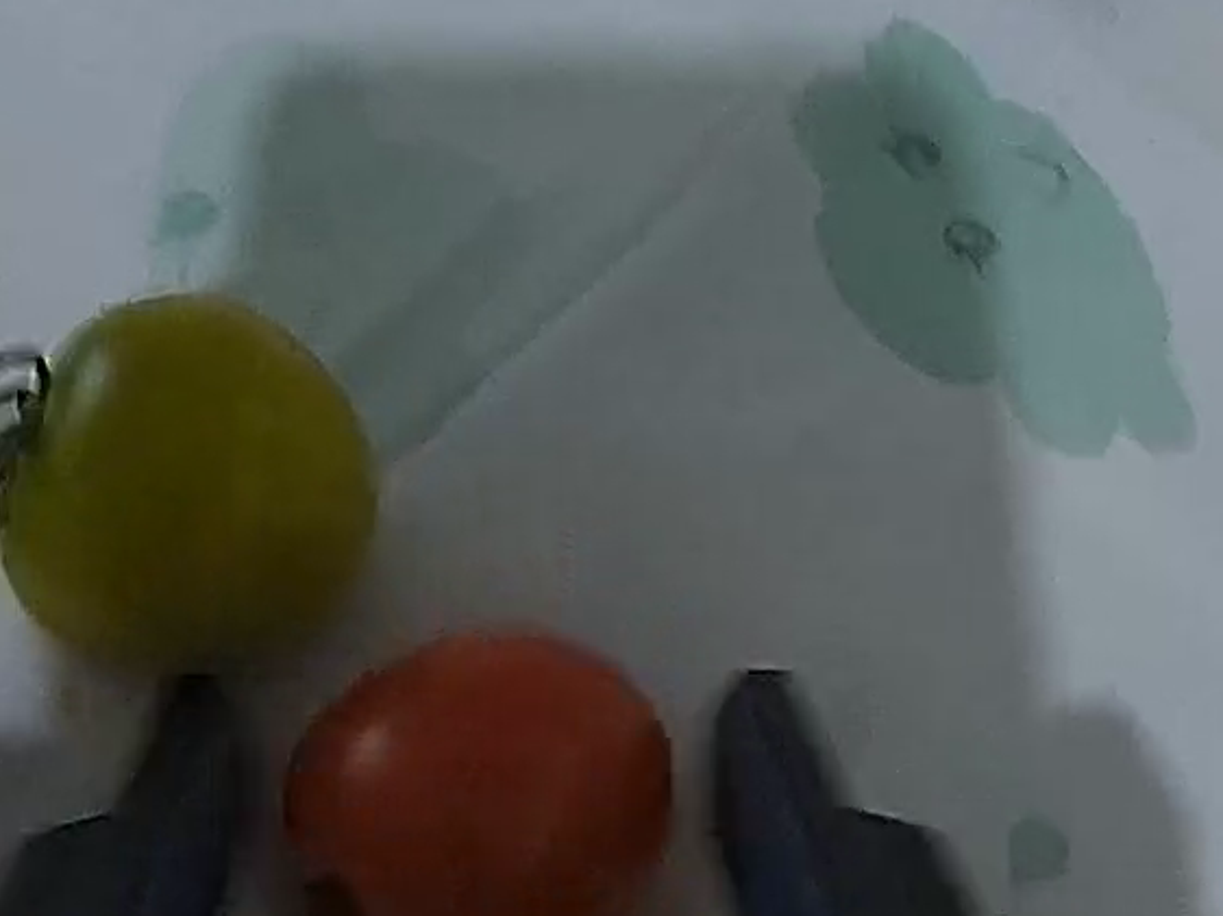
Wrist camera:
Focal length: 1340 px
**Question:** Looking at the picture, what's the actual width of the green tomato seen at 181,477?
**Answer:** Maybe 0.035 m.

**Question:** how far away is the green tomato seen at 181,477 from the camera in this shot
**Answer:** Depth: 0.113 m.

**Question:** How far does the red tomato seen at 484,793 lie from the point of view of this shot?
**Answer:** It's roughly 0.103 m from the lens.

